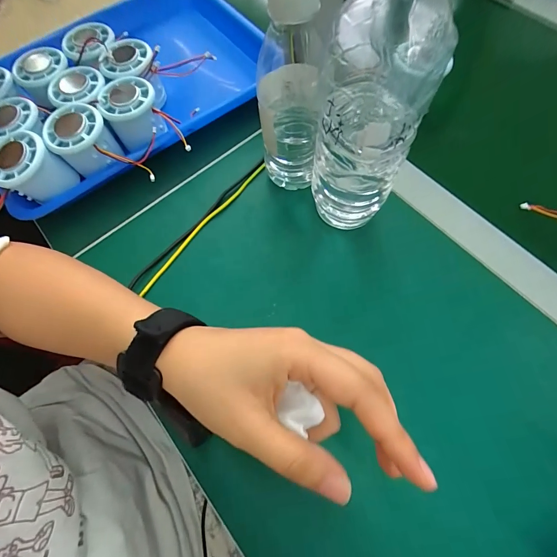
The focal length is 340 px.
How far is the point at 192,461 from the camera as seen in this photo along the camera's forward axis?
264 millimetres

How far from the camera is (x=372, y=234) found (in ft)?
1.038

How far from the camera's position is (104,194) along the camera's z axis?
33.3 cm

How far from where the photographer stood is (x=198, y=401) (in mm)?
183

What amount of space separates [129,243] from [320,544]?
0.313 meters

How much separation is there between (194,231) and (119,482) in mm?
256

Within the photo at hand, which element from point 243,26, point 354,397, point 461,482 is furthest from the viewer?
point 243,26

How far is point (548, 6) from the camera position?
46.2cm

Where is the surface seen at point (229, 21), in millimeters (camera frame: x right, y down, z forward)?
(-63, -330, 411)

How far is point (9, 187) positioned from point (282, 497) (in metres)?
0.352

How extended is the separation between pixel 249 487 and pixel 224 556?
0.582ft

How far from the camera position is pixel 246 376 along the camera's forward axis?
0.574 feet

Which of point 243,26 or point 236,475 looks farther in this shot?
point 243,26

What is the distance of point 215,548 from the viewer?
14.92 inches

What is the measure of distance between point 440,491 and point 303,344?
18.6 centimetres

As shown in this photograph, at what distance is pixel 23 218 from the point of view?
1.021 ft

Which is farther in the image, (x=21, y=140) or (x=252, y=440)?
(x=21, y=140)

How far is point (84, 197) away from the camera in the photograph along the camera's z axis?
330 millimetres

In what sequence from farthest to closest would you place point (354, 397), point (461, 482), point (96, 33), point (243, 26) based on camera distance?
point (243, 26) > point (96, 33) > point (461, 482) > point (354, 397)

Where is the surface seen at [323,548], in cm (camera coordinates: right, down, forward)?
(3.2, 19.6, 25.7)

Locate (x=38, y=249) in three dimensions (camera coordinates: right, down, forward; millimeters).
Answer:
(-204, -26, 278)

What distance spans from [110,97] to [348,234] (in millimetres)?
265

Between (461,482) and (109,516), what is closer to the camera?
(461,482)
